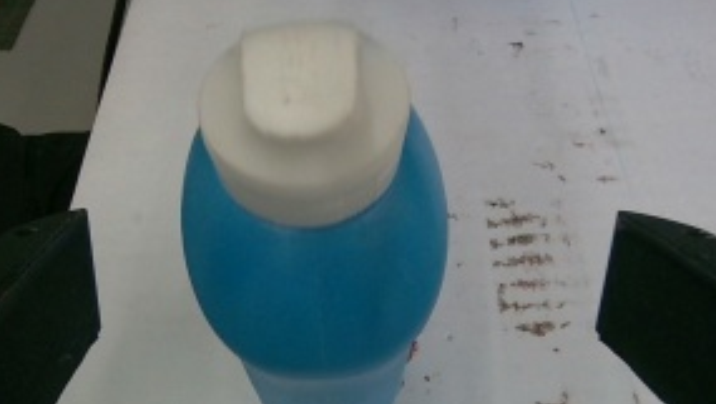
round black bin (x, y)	Not found.
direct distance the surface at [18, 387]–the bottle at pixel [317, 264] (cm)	4.5
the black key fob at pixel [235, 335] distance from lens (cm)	Not found.
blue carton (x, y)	Can't see any blue carton.
